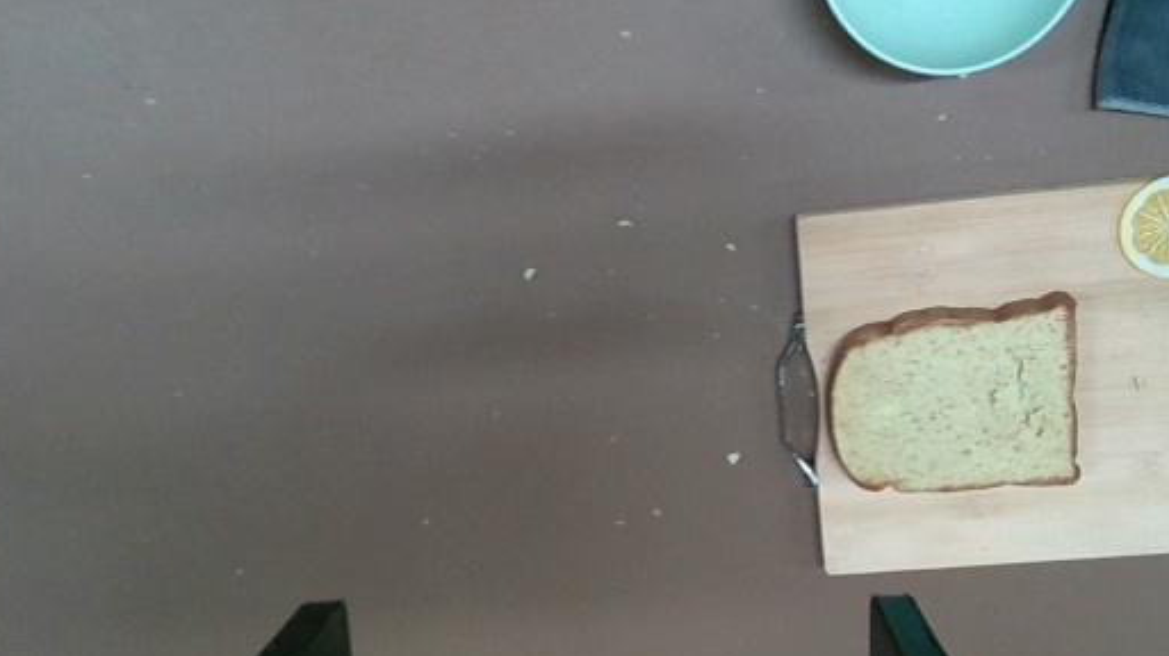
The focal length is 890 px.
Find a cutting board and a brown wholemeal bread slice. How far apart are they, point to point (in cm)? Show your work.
Cutting board: at (1154, 354), depth: about 51.1 cm
Brown wholemeal bread slice: at (951, 399), depth: about 51.9 cm
Difference across the image: about 12.0 cm
Depth difference = 51.9 - 51.1 = 0.8 cm
Distance = sqrt(difference across the image^2 + depth difference^2) = sqrt(12.0^2 + 0.8^2) = 12.0 cm
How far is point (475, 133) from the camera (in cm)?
51.4
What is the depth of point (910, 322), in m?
0.509
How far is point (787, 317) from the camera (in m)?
0.533
